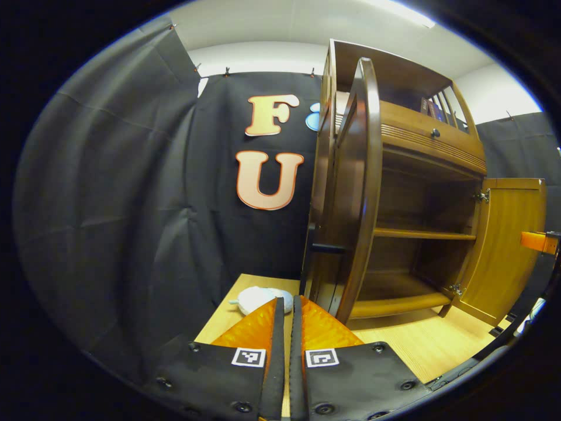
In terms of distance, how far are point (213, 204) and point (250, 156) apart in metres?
0.342

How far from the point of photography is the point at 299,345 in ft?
0.210

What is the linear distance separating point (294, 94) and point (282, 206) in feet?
2.449

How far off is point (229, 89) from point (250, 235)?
1.031 meters

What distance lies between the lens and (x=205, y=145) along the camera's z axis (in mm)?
913

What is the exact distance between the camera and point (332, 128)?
376 millimetres

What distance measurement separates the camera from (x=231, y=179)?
3.057 feet

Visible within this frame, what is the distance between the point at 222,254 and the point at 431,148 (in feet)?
3.470

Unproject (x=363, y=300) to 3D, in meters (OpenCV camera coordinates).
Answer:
(0.277, 0.347, 0.517)

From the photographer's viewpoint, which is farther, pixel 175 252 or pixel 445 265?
pixel 175 252

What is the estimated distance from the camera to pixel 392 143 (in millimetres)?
352

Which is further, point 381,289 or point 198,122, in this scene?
point 198,122

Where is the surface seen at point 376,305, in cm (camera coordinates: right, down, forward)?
(30.9, 35.4, 47.7)

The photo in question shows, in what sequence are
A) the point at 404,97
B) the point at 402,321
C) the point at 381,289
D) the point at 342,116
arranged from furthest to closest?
the point at 404,97
the point at 381,289
the point at 402,321
the point at 342,116

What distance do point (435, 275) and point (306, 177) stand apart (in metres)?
0.794

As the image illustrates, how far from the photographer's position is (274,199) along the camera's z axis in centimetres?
90.0

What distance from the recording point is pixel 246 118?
90.8 cm

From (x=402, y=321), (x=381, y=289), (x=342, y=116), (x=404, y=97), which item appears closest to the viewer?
(x=342, y=116)

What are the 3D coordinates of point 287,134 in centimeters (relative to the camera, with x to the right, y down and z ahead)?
(3.0, -44.3, 88.3)

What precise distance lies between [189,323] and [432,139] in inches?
52.66

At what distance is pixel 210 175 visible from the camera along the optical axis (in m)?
0.937

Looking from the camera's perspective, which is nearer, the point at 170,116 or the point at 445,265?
the point at 445,265

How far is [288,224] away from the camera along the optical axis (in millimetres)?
914
